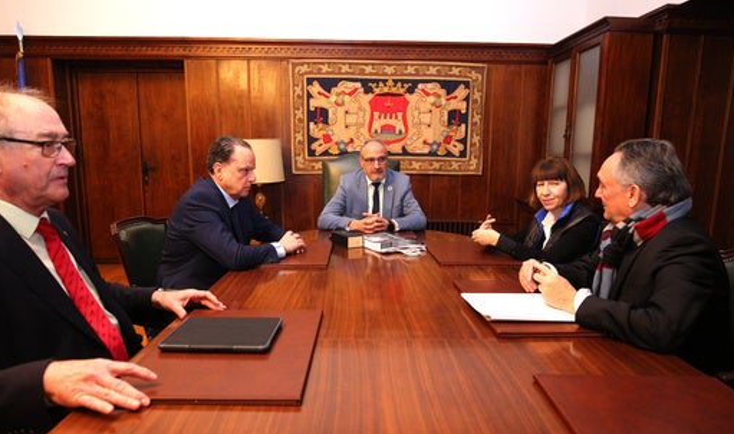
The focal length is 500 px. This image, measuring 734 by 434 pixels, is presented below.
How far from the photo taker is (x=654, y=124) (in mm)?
3508

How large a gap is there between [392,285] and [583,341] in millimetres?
697

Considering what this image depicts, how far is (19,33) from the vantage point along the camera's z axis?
14.6ft

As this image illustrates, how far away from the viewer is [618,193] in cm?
153

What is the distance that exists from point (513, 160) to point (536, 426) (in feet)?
13.9

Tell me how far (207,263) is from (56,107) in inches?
140

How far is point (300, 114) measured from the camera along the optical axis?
15.5ft

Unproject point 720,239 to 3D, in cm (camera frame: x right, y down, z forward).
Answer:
(260, 17, 372)

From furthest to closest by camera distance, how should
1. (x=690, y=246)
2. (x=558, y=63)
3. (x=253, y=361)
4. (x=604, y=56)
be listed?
(x=558, y=63) > (x=604, y=56) > (x=690, y=246) > (x=253, y=361)

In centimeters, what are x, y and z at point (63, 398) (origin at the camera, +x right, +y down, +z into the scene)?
(-56, 34, 93)

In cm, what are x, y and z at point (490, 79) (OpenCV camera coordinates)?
(116, -128, 476)

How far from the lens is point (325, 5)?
466 centimetres

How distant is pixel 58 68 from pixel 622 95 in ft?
15.9

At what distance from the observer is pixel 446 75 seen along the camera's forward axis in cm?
473

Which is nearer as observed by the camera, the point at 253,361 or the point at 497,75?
the point at 253,361

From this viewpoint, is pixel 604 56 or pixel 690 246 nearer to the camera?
pixel 690 246

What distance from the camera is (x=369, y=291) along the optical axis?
5.65 feet

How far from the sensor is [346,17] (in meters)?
4.69

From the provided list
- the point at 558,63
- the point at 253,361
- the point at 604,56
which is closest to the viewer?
the point at 253,361

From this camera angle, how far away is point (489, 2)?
4.71m

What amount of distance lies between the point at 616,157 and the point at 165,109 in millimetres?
4615

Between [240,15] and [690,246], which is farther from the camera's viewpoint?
[240,15]

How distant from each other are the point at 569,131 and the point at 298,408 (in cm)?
367
